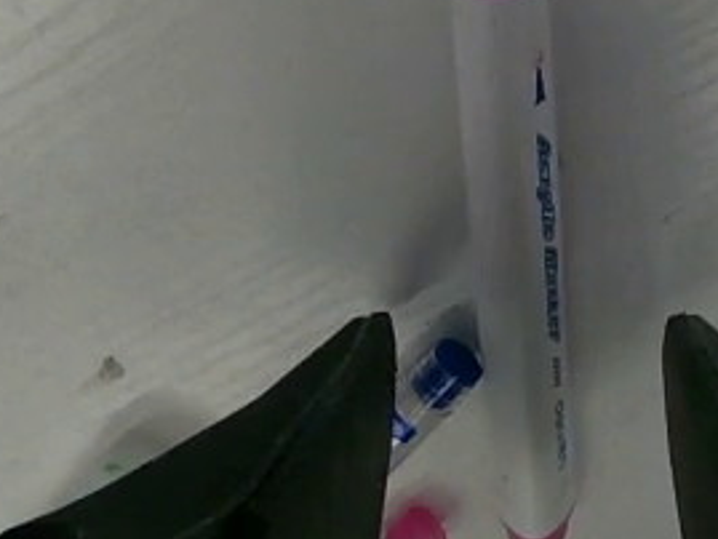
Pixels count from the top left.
<question>Which is closer: the point at (476, 65), the point at (593, 516)?</question>
<answer>point at (476, 65)</answer>
<question>what is distance of the point at (121, 505) to the camera
Measure in metres. No need to be exact. Digits only.</question>
<answer>0.09</answer>
<question>Give the depth of the point at (449, 476) relative to the camera. Measure in metres. No need to be exact. Digits only.</question>
<answer>0.18</answer>
<question>What's the length of the vector from the point at (476, 65) to the point at (607, 214)? Measure in metres. No need to be exact. Digits only.</question>
<answer>0.03</answer>
<question>Find out if the point at (153, 9) is farther than 0.081 m from the camera</question>
<answer>Yep</answer>
<question>Estimate the distance that separates the point at (121, 505) and the point at (153, 9). Measure in metres. No need to be exact. Digits only.</question>
<answer>0.08</answer>
